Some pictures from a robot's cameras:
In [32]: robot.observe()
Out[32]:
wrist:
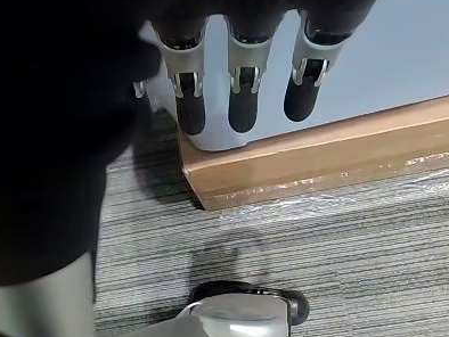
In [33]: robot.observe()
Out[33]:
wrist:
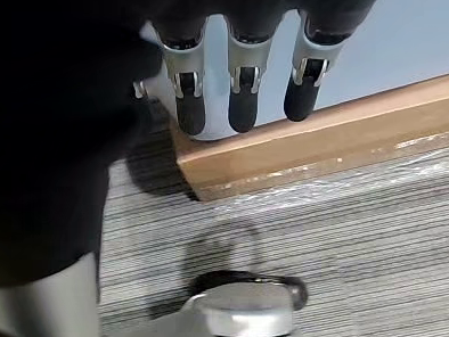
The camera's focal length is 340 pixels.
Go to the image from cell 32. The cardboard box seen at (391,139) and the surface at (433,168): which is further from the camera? The surface at (433,168).
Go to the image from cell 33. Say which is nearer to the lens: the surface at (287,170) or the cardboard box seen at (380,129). The cardboard box seen at (380,129).
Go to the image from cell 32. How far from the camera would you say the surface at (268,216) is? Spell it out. Twenty-three inches.
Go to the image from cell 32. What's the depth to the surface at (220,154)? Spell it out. Fifteen inches.
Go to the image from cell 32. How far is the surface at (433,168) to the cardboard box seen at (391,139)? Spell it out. Nine inches.
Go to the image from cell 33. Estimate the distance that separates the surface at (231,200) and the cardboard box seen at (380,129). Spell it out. Ten inches.
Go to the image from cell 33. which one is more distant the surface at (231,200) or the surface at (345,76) The surface at (231,200).
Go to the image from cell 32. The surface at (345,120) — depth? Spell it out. Fifteen inches.
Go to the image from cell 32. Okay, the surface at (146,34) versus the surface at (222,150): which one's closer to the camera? The surface at (146,34).
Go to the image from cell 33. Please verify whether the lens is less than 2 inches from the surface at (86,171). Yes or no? No.
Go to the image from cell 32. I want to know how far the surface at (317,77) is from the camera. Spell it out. Six inches.
